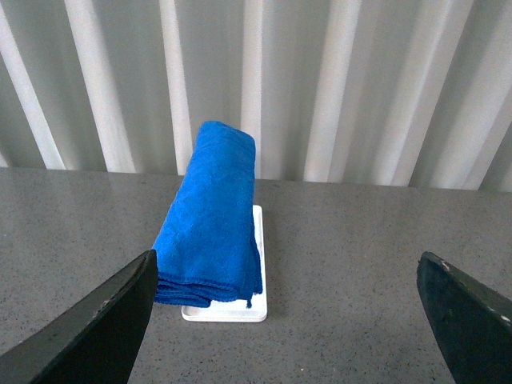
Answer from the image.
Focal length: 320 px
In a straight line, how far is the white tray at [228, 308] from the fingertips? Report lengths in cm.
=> 33.4 cm
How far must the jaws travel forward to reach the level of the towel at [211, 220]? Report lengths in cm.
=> 20.3 cm
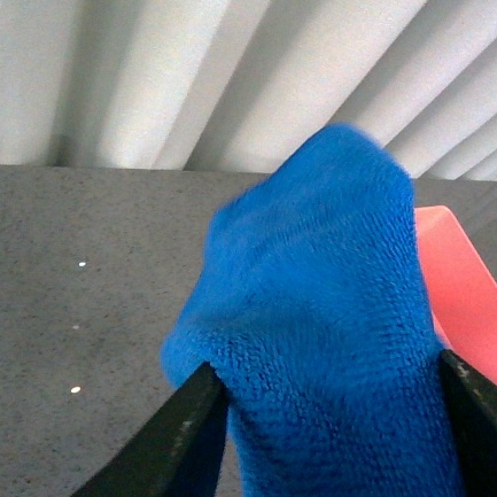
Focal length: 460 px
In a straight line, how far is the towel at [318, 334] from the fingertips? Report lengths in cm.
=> 0.7 cm
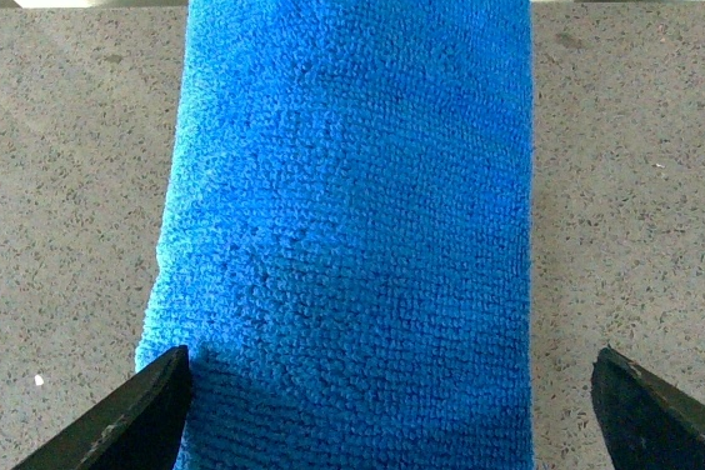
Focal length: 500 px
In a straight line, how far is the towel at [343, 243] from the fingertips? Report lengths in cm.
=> 2.7 cm
